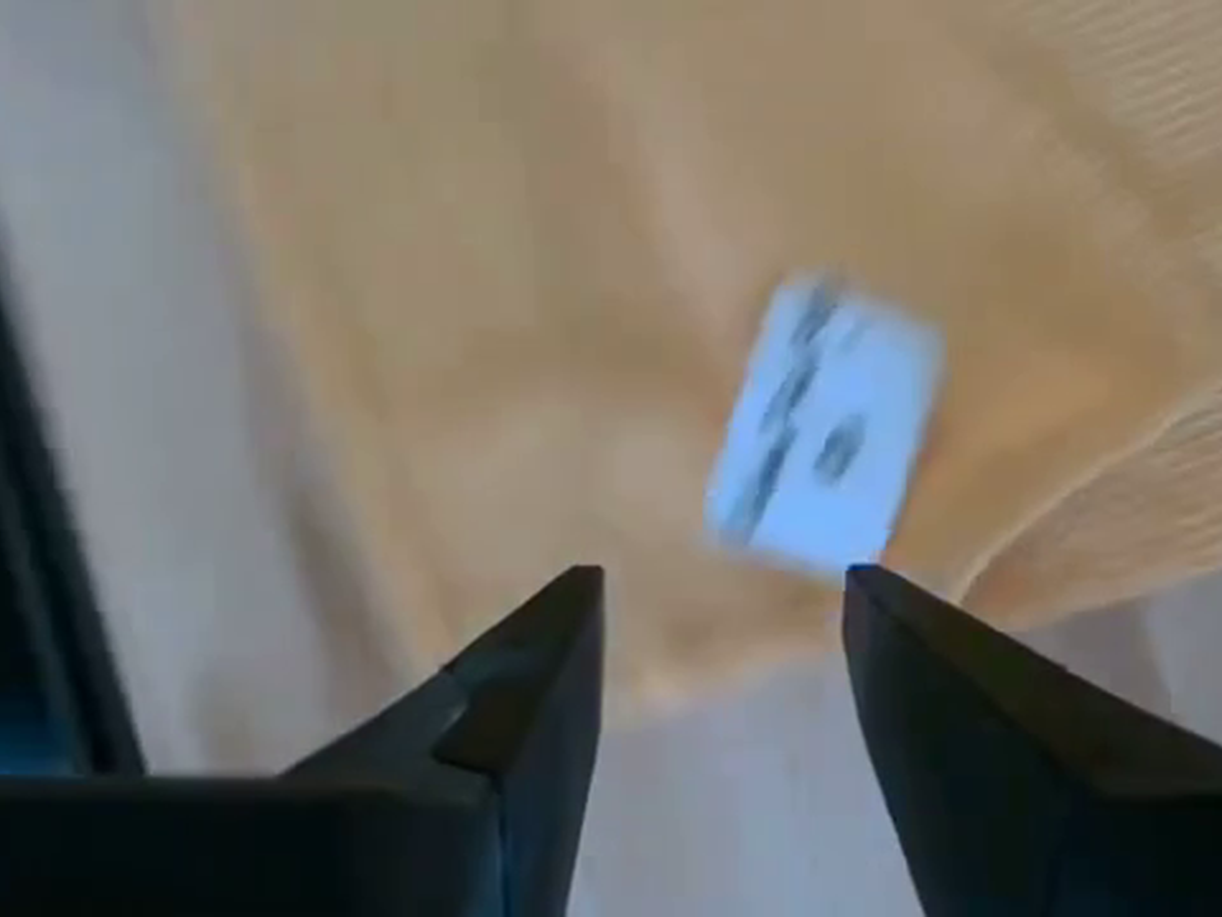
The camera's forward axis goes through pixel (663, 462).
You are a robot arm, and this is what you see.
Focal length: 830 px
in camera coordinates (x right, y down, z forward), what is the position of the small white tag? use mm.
39, -19, 172
